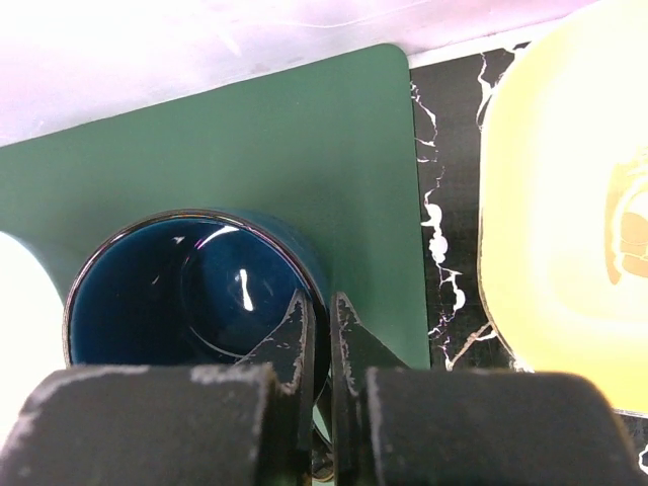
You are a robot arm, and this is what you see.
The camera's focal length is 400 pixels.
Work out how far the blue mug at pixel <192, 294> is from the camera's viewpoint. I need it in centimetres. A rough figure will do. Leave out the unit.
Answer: 19
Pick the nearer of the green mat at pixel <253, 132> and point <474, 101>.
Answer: point <474, 101>
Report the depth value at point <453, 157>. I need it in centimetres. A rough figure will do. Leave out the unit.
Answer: 19
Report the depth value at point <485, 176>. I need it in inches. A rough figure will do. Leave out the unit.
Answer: 6
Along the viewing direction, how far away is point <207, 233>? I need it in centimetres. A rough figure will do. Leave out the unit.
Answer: 18
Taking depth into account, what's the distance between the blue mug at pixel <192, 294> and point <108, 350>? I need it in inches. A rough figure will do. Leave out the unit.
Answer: 2
